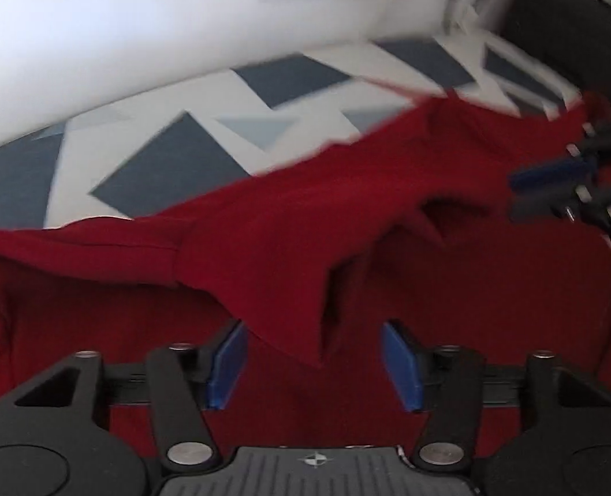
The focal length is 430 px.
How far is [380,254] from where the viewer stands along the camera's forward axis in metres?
0.237

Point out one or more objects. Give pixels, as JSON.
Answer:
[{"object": "dark red garment", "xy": [254, 250]}]

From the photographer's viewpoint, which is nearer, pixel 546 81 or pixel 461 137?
pixel 461 137

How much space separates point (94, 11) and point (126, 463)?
0.308 metres

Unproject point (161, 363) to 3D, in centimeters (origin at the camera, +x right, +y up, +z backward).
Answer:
(-3.2, -2.6, -9.1)

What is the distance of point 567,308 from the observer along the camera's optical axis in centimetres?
23.8

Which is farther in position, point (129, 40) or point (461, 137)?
point (461, 137)

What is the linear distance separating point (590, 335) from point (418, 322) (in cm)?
12.2

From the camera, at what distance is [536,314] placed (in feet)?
0.766

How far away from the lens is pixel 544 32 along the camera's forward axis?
1.642 ft

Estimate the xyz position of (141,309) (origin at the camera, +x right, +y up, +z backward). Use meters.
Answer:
(-0.077, -0.029, -0.190)

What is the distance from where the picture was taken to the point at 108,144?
0.928 feet

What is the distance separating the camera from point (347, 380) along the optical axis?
0.192 meters

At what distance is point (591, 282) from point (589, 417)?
9.58 inches

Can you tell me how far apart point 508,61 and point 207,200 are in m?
0.488

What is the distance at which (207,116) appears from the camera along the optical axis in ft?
1.043

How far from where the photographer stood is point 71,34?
0.250m

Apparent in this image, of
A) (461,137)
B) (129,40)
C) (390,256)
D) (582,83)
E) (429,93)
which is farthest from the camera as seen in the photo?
(582,83)
